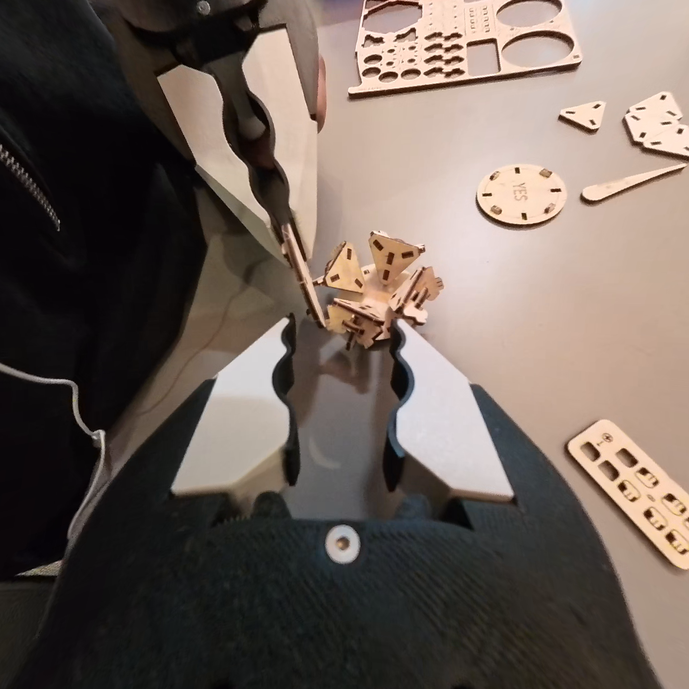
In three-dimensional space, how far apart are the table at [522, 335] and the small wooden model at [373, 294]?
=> 8.5 cm
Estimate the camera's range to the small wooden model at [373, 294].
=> 16.6 cm
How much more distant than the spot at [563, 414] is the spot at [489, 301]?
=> 2.9 cm
